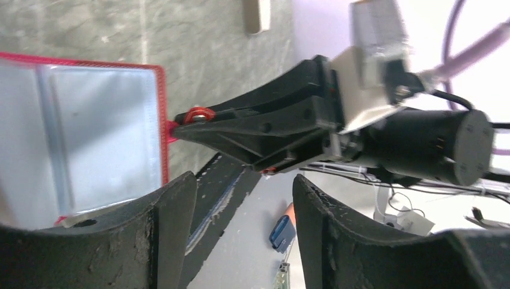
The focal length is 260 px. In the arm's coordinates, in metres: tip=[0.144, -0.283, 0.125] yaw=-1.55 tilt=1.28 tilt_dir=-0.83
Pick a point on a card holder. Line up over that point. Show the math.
Card holder: pixel (83, 153)
Going straight down, the gripper lands at: (119, 159)
Offset right in the picture ≈ -0.021 m
Offset up in the picture ≈ 0.007 m
Picture right, in the arm's axes = (cos(yaw), sin(yaw)) = (cos(-1.55), sin(-1.55)) = (0.021, -1.000)
Picture up, in the arm's axes = (-sin(yaw), cos(yaw)) = (1.000, 0.021)
Move = offset right · picture right + offset up · picture up = -0.021 · (0.021, -1.000) + 0.007 · (1.000, 0.021) = (0.007, 0.021) m
Target = tip + move = (0.144, -0.283) + (0.007, 0.021) = (0.151, -0.262) m
Length of the move = √(0.007² + 0.021²) = 0.022 m
Lined up to begin with (within 0.02 m)? 0.022 ≥ 0.02, so no
